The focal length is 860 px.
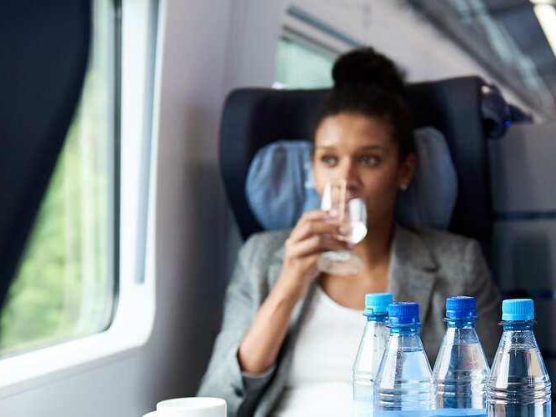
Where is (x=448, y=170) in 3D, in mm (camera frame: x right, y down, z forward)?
(424, -95, 2179)

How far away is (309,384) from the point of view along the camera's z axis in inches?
82.3

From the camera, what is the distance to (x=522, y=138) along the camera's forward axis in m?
2.32

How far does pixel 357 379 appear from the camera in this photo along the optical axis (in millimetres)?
1325

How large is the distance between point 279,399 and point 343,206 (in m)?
0.51

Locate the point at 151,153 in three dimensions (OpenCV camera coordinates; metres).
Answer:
(-0.34, -0.15, 2.29)

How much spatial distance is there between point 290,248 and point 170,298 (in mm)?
516

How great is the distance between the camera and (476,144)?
216 cm

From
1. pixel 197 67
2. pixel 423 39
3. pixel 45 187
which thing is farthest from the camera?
pixel 423 39

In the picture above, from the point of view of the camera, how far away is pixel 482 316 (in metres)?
2.00

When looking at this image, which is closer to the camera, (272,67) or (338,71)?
(338,71)

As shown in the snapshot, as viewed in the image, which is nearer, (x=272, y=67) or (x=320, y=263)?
(x=320, y=263)

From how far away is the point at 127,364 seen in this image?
2.10 meters

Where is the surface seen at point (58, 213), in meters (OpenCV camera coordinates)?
(-0.54, 0.01, 2.11)

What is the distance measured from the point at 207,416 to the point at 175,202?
101cm

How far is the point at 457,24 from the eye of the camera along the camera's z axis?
5394 millimetres

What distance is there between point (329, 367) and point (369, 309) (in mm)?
854

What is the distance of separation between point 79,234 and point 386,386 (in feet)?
3.86

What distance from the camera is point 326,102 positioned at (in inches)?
88.0

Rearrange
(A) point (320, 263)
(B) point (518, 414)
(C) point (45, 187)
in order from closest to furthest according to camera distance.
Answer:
(C) point (45, 187), (B) point (518, 414), (A) point (320, 263)

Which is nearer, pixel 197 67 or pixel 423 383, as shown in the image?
pixel 423 383

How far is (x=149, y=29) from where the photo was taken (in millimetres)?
2256

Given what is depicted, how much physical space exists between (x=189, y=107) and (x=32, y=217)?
7.16 ft
